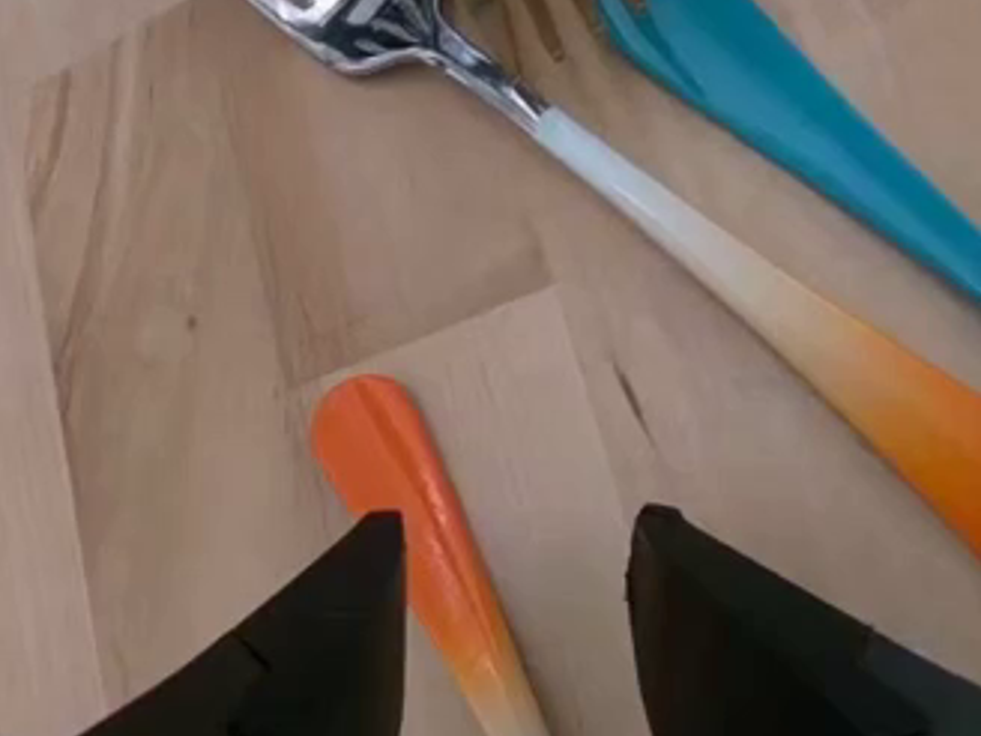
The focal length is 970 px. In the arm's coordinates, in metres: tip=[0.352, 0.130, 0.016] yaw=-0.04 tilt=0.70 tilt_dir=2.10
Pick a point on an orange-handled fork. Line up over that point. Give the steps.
Orange-handled fork: pixel (800, 327)
Going straight down, the gripper lands at: (592, 554)
Gap right in the picture ≈ 0.029 m
Gap up in the picture ≈ 0.028 m
Picture right, in the arm's axes = (cos(yaw), sin(yaw)) = (cos(-0.04), sin(-0.04)) = (0.999, -0.040)
Picture up, in the arm's axes = (-sin(yaw), cos(yaw)) = (0.040, 0.999)
Move = gap right × picture right + gap up × picture up = 0.029 × (0.999, -0.040) + 0.028 × (0.040, 0.999) = (0.030, 0.027) m
Goal = tip + move = (0.352, 0.130) + (0.030, 0.027) = (0.382, 0.157) m
Length of the move = √(0.030² + 0.027²) = 0.040 m
Lined up before moving (within 0.02 m)? 0.040 ≥ 0.02, so no
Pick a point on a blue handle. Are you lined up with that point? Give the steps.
Blue handle: pixel (862, 178)
Going straight down, the gripper lands at: (592, 554)
Gap right in the picture ≈ 0.038 m
Gap up in the picture ≈ 0.048 m
Picture right, in the arm's axes = (cos(yaw), sin(yaw)) = (cos(-0.04), sin(-0.04)) = (0.999, -0.040)
Picture up, in the arm's axes = (-sin(yaw), cos(yaw)) = (0.040, 0.999)
Move = gap right × picture right + gap up × picture up = 0.038 × (0.999, -0.040) + 0.048 × (0.040, 0.999) = (0.040, 0.046) m
Goal = tip + move = (0.352, 0.130) + (0.040, 0.046) = (0.392, 0.176) m
Length of the move = √(0.040² + 0.046²) = 0.061 m
Lined up (within 0.02 m)? 0.061 ≥ 0.02, so no
